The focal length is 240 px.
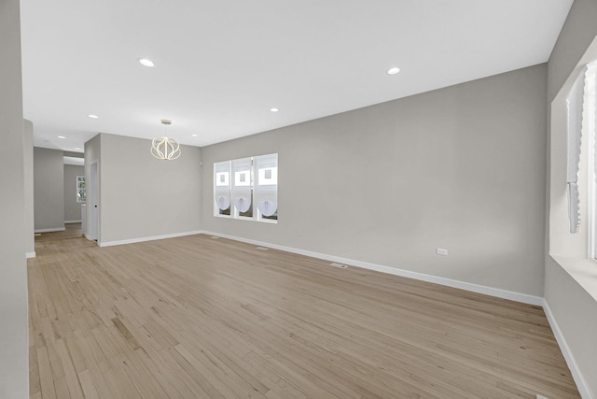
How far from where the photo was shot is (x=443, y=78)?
3.02m

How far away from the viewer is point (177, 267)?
4086 millimetres

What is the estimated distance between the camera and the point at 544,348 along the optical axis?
198 centimetres

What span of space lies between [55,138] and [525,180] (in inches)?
396

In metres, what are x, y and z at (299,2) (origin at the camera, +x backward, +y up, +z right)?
(-1.81, 1.51, 0.01)

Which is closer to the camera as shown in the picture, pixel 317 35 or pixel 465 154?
pixel 317 35

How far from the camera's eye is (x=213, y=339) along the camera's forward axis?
6.86 feet

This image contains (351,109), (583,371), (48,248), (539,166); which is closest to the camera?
(583,371)

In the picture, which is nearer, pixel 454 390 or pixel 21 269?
pixel 21 269

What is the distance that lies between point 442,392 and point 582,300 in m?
1.11

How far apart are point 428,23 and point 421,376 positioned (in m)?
2.80

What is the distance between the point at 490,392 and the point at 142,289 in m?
3.71

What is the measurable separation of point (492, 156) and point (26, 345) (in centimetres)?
430

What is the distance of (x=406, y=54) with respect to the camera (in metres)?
2.49

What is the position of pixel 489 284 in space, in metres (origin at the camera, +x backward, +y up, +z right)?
(-2.95, -1.06, 2.39)

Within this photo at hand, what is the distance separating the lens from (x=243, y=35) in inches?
85.9

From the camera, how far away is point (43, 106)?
397 cm

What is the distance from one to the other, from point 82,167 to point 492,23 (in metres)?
13.8

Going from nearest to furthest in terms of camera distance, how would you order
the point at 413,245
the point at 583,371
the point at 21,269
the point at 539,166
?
the point at 21,269, the point at 583,371, the point at 539,166, the point at 413,245

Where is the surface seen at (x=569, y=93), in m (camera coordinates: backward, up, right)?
(-2.13, 0.95, 2.45)

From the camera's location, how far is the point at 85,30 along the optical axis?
2109 millimetres

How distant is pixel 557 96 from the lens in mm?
2242
